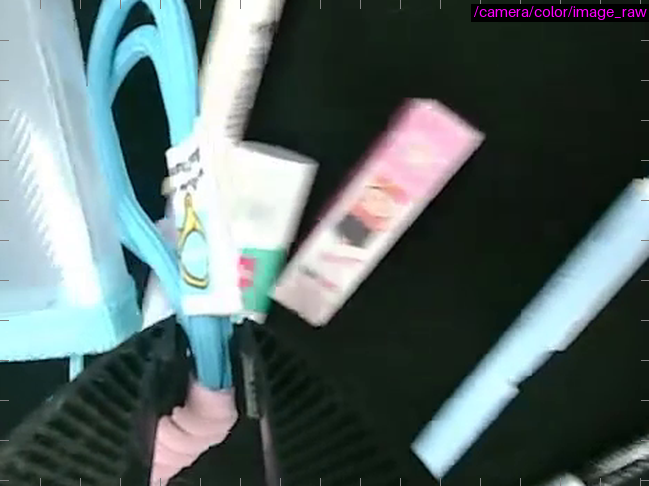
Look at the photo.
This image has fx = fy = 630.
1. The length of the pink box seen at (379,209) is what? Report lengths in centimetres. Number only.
6.2
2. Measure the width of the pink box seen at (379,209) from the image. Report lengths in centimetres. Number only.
1.8
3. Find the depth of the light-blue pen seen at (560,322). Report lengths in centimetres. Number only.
17.4
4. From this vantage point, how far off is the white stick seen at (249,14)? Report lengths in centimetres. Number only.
15.2
